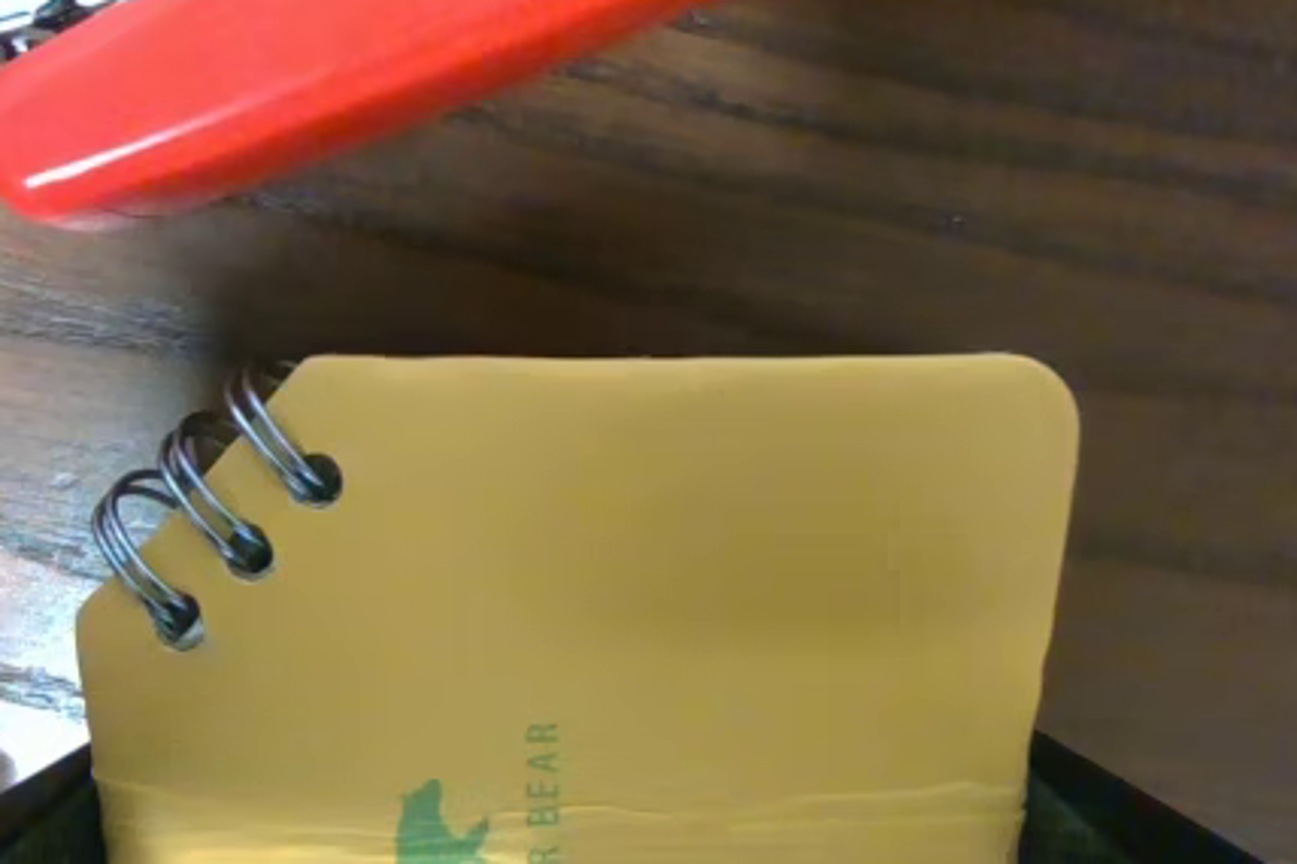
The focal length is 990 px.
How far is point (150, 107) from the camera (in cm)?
6.8
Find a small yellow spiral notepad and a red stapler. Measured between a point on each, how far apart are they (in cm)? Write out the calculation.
Small yellow spiral notepad: at (583, 741), depth ≈ 7.5 cm
Red stapler: at (319, 22), depth ≈ 6.8 cm
Offset in the image plane ≈ 5.5 cm
Depth offset = 7.5 - 6.8 = 0.7 cm
Total distance = sqrt(offset in the image plane^2 + depth offset^2) = sqrt(5.5^2 + 0.7^2) = 5.5 cm
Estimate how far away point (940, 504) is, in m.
0.073
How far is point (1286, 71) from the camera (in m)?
0.090
